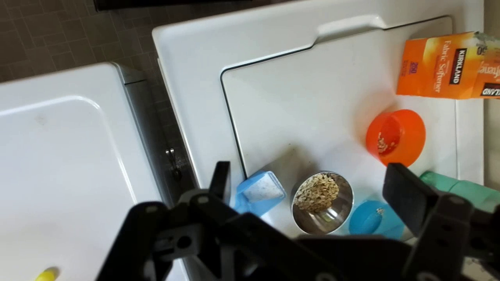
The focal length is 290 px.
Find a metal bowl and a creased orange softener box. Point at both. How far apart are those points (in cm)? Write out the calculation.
Metal bowl: pixel (320, 223), depth ≈ 52.8 cm
Creased orange softener box: pixel (450, 64), depth ≈ 47.0 cm
Difference across the image ≈ 34.0 cm
Depth difference = 52.8 − 47.0 = 5.8 cm
Straight-line distance = √(difference across the image² + depth difference²) = √(34.0² + 5.8²) = 34.5 cm
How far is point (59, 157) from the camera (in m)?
0.419
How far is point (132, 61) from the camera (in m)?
1.237
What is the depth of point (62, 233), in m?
0.448
